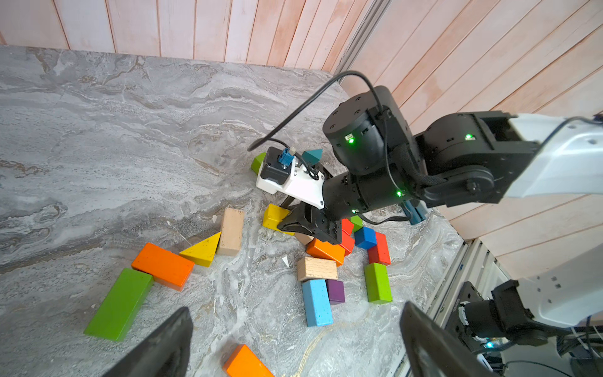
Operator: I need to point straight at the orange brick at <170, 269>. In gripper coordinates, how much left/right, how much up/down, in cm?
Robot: The gripper should go 14.6 cm to the left and 9.8 cm down.
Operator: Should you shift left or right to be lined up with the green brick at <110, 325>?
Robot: The green brick at <110, 325>? left.
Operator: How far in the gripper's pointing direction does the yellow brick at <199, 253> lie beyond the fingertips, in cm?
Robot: The yellow brick at <199, 253> is 14.5 cm ahead.
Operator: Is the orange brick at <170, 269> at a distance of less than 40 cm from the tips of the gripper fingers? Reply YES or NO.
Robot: YES
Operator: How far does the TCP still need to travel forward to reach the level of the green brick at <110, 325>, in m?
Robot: Around 0.066 m to go.
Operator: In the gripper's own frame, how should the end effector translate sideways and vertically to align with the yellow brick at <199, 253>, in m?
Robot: To center the yellow brick at <199, 253> on the tool axis, the gripper moves 0.122 m to the left and 0.097 m down.
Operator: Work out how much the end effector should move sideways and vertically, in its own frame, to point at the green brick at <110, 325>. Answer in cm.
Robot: The alignment correction needed for the green brick at <110, 325> in the end effector's frame is 18.1 cm to the left and 11.2 cm down.
